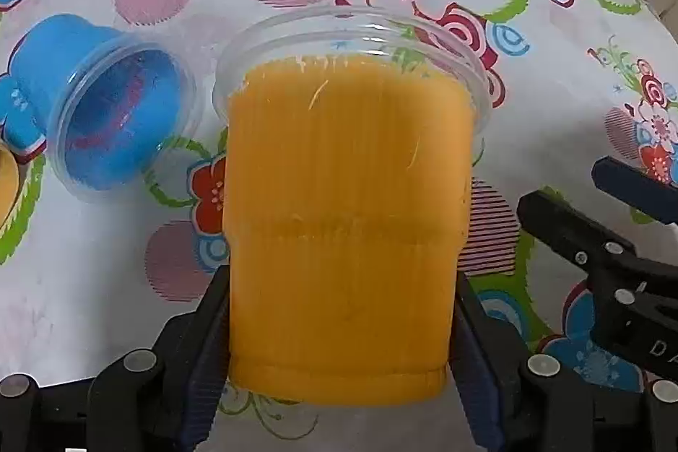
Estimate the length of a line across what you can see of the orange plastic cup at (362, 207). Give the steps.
Actual size: about 5.5 cm
Edge pixels: (225, 193), (468, 219)
Size in pixels = sqrt((468 - 225)^2 + (219 - 193)^2) = 244 px
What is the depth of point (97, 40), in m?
0.154
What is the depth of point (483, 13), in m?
0.272
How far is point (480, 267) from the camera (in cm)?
20.0
